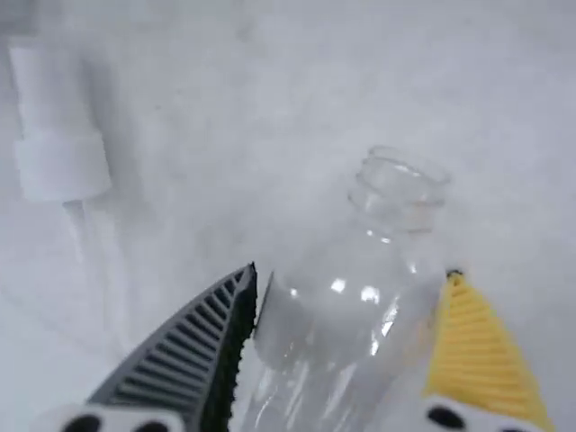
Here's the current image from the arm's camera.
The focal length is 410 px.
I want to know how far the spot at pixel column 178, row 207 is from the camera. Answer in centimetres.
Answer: around 13.3 cm
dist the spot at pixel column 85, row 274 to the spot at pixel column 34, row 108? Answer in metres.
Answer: around 0.066 m
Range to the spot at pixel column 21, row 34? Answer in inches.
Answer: around 4.7 in
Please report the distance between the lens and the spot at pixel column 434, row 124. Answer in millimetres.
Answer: around 102 mm
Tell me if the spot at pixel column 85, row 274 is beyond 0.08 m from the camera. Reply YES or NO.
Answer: YES
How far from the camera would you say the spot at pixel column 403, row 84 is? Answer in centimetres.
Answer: around 10.0 cm
